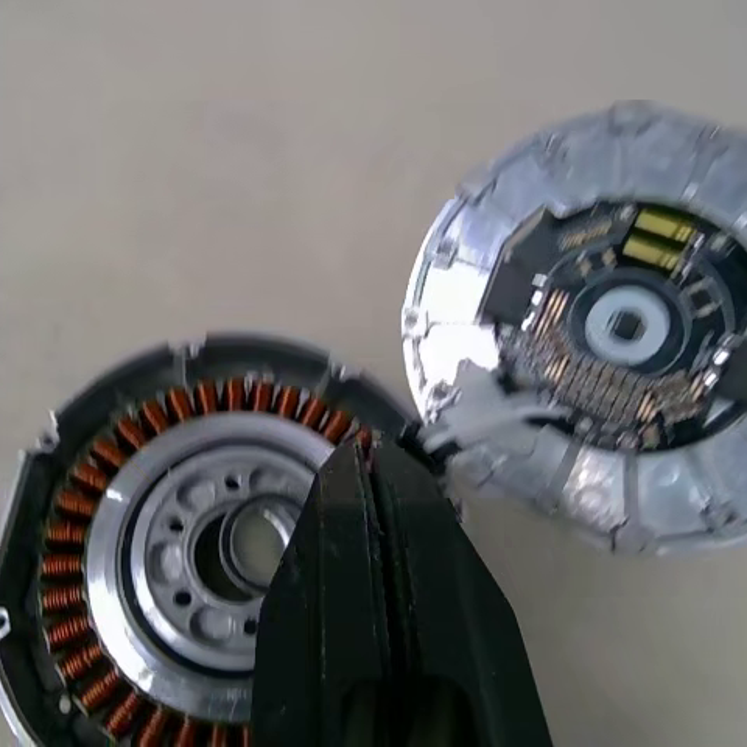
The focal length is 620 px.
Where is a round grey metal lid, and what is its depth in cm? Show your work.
Position in the image: (604, 361)
Opposite edges: (602, 112), (602, 543)
Size in the image = 543 - 112 = 431 px
True size ≈ 8.6 cm
Depth = focal length * true size / size in the image = 620 * 8.6 / 431 = 12.4 cm
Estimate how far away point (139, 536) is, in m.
0.117
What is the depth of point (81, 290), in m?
0.154
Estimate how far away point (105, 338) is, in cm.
14.7
